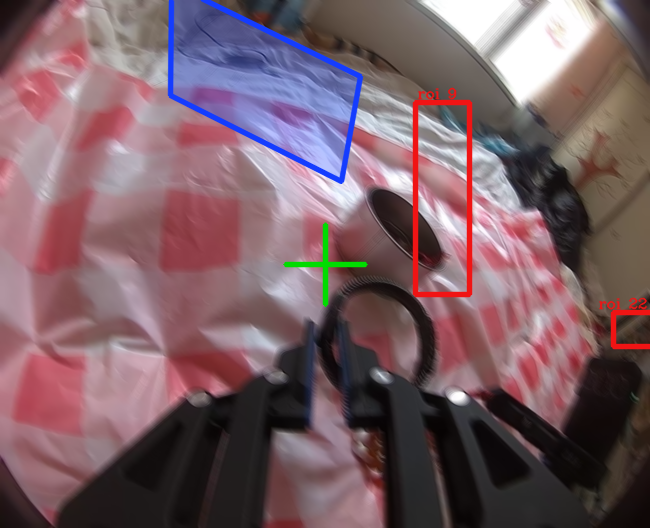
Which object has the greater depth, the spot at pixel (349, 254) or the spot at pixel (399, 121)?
For the spot at pixel (349, 254) versus the spot at pixel (399, 121), the deeper object is the spot at pixel (399, 121).
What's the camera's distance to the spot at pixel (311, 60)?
The distance from the camera to the spot at pixel (311, 60) is 54.8 cm.
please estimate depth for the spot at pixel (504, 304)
The spot at pixel (504, 304) is at a depth of 29.7 cm.
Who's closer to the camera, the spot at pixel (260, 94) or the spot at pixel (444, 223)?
Between the spot at pixel (260, 94) and the spot at pixel (444, 223), the one that comes first in depth is the spot at pixel (260, 94).
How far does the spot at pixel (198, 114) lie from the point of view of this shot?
From where the picture was taken, the spot at pixel (198, 114) is about 20.8 cm away.
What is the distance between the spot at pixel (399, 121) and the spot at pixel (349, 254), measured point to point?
The 3D distance between the spot at pixel (399, 121) and the spot at pixel (349, 254) comes to 55.7 cm.
